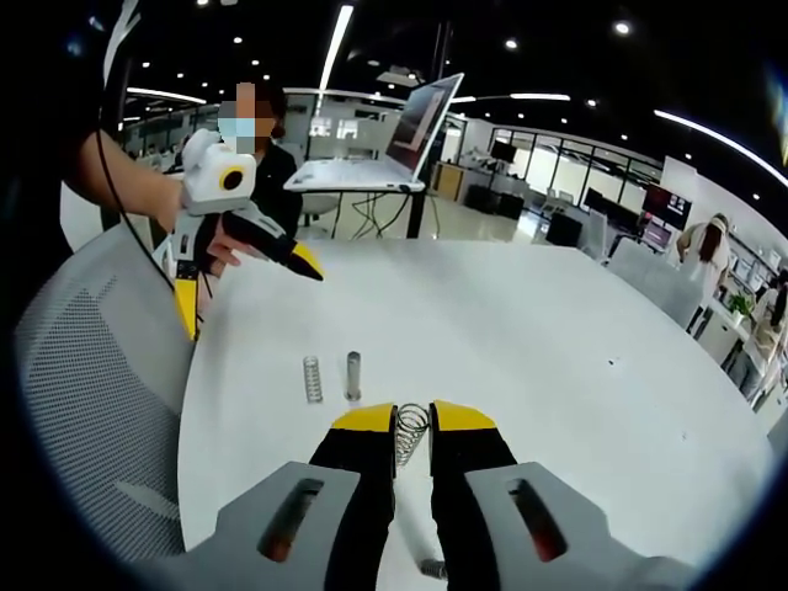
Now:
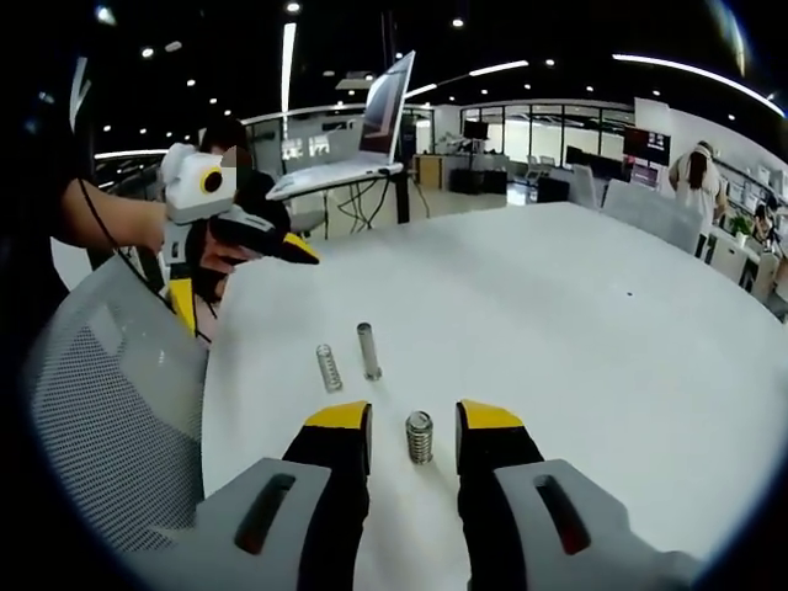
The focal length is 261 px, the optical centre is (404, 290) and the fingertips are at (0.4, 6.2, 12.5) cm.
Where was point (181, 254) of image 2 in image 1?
[190, 250]
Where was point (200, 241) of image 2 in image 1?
[209, 234]
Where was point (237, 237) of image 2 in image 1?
[247, 235]
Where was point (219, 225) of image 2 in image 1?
[232, 221]
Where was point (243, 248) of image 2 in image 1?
[251, 247]
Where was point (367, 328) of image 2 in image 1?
[357, 356]
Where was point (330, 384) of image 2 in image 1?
[311, 395]
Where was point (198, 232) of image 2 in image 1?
[210, 224]
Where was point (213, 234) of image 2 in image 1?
[224, 227]
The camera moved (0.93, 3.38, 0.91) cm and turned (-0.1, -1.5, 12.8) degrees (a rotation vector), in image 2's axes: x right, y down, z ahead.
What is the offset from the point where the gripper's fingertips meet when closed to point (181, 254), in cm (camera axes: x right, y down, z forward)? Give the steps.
In image 1: (190, 250)
Lens distortion: too large to triangulate
Depth by eye: about 15.6 cm
Right of the camera: about -18.6 cm
Down from the camera: about -3.0 cm
Offset = (right, down, depth) - fingertips = (-18.6, -3.0, 15.6) - (0.4, 6.2, 12.5) = (-19.0, -9.2, 3.1) cm
Is that point where the fingertips would close? no
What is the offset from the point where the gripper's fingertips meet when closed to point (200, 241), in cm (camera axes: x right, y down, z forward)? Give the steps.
In image 1: (209, 234)
Lens distortion: too large to triangulate
Depth by eye: about 18.8 cm
Right of the camera: about -19.4 cm
Down from the camera: about -4.6 cm
Offset = (right, down, depth) - fingertips = (-19.4, -4.6, 18.8) - (0.4, 6.2, 12.5) = (-19.8, -10.8, 6.3) cm
Is that point where the fingertips would close? no
